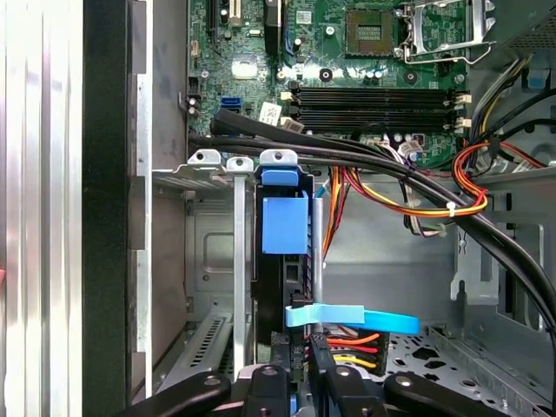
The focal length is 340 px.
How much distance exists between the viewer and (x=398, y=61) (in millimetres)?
299

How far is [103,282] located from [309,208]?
0.097 m

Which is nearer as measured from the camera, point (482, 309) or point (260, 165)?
point (260, 165)

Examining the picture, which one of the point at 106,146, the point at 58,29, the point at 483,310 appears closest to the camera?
the point at 106,146

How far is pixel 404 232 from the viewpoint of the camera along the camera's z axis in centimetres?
31.8

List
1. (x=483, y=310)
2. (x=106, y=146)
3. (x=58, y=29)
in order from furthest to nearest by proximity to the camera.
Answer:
(x=58, y=29), (x=483, y=310), (x=106, y=146)

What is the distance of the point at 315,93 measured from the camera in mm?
293

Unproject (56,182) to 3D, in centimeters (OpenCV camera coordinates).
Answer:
(-20.6, -2.7, 31.6)

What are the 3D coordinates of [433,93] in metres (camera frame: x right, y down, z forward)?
(0.135, -0.103, 0.295)

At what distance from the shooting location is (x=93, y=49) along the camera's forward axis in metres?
0.140

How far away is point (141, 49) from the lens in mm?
147

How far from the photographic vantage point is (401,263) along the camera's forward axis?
0.318 metres

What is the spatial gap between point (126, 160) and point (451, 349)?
0.264 metres

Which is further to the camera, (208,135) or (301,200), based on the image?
(208,135)

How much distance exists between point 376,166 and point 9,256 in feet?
1.100

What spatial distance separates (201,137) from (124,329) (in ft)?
0.539

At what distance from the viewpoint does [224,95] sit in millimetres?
297

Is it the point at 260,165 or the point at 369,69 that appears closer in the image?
the point at 260,165

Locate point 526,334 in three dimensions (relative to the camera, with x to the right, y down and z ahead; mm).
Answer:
(168, 82, 230)

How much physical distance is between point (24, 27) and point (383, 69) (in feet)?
1.080

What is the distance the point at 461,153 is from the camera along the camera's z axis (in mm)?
273

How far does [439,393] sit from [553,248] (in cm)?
16.2

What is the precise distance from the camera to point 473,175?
0.945 ft
